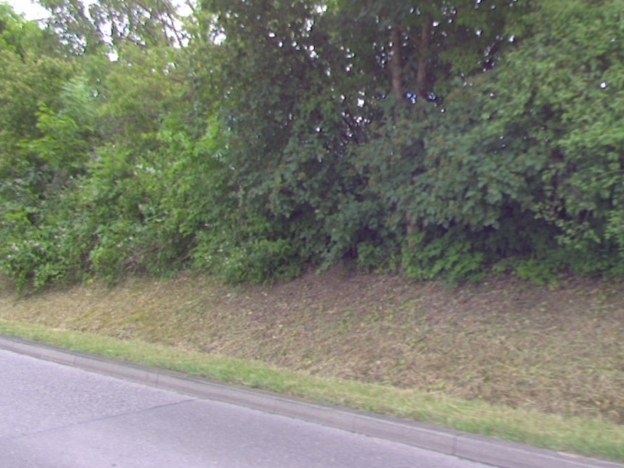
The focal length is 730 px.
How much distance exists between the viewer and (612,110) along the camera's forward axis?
20.2 ft

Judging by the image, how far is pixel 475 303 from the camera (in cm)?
794

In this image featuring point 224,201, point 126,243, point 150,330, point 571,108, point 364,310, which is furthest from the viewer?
point 126,243

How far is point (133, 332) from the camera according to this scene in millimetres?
11723

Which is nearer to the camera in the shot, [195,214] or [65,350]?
[65,350]

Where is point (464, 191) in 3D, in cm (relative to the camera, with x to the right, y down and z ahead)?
(170, -46, 788)

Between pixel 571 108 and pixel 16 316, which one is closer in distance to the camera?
pixel 571 108

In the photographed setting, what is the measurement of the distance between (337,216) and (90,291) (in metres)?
7.11

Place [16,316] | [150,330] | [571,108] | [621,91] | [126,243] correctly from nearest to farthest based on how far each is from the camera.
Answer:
[621,91] < [571,108] < [150,330] < [126,243] < [16,316]

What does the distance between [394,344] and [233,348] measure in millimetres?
2540

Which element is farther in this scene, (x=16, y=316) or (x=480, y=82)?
(x=16, y=316)

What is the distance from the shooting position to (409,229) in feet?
30.1

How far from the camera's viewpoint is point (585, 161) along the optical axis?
6825mm

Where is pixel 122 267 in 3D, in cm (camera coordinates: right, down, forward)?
(-351, 63, 1440)

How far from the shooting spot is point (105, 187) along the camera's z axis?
1493 centimetres

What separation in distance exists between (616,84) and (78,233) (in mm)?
11977

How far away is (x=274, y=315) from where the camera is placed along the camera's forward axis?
10.0 m

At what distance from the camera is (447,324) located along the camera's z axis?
25.8ft

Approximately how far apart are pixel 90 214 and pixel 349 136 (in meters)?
6.65

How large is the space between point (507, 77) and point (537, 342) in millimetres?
2615

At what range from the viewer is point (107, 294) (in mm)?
14084

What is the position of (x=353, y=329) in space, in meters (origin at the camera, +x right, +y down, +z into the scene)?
(0.52, 1.11, 8.70)

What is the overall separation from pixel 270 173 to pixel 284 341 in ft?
7.62
